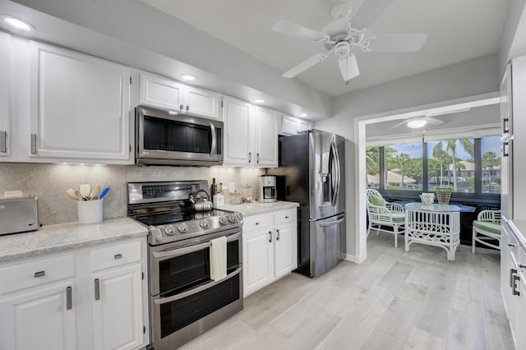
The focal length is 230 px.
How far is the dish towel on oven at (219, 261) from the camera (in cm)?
198.1
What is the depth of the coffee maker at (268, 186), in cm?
309.6
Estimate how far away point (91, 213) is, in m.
1.810
